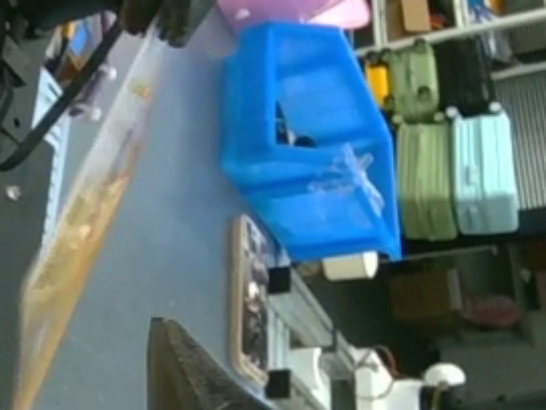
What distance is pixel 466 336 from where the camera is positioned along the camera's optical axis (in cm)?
551.4

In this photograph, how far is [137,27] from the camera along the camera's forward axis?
15.8 centimetres

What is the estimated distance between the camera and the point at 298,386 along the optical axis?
857 mm

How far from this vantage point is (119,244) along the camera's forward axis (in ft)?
1.954

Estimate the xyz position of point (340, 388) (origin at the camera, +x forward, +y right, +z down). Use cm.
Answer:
(103.5, 7.1, 21.1)

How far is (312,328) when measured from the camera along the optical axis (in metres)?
0.966

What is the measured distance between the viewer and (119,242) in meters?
0.595

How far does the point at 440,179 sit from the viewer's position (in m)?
4.278

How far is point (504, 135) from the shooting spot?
14.134 feet

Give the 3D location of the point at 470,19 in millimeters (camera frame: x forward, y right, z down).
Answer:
(4664, 937, -919)

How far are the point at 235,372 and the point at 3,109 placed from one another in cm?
38.4

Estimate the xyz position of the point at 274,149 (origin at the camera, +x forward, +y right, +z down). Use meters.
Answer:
(0.790, -0.003, -0.049)

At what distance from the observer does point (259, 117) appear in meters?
0.806

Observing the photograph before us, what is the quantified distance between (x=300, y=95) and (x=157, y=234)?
326 millimetres
